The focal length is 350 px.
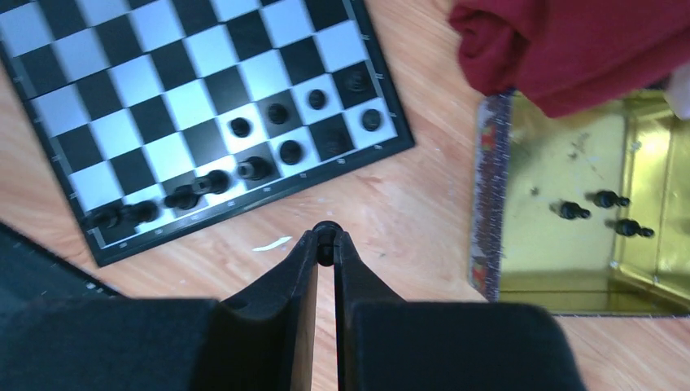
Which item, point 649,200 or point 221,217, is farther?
point 649,200

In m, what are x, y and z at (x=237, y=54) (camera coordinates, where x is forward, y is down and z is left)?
(0.269, -0.107, 0.081)

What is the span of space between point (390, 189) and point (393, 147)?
0.038 meters

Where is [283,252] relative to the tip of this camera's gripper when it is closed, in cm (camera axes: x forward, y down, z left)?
(15.4, 3.1, 4.5)

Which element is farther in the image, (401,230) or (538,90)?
(401,230)

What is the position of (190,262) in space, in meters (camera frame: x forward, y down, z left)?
(0.302, 0.060, 0.131)

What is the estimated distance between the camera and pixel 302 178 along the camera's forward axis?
28.1 cm

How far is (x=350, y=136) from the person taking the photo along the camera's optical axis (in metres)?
0.278

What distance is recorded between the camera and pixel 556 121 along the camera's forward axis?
0.293 metres

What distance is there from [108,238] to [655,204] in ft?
1.529

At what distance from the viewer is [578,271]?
309mm

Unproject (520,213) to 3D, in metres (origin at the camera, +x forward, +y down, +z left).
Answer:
(0.303, 0.018, -0.155)

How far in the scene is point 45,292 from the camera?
0.301m

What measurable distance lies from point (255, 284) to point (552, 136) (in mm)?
296

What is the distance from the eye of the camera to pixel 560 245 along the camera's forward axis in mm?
306

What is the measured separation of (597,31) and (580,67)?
0.063 ft

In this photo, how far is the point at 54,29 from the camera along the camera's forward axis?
10.39 inches

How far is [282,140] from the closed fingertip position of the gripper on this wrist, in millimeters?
147

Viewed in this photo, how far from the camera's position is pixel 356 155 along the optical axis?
11.03 inches

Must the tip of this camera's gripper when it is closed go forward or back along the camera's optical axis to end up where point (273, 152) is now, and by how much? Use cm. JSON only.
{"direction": "forward", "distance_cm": 12.8}

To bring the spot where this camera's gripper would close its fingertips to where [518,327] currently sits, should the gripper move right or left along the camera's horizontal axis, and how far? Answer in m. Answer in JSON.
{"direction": "right", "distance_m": 0.022}

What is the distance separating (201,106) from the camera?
0.272m

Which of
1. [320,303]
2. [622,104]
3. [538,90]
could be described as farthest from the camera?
[622,104]

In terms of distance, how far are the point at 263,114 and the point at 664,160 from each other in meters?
0.344

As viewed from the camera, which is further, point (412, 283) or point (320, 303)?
point (412, 283)

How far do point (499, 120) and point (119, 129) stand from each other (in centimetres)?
29.0

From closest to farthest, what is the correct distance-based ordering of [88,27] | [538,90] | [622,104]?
[538,90], [88,27], [622,104]
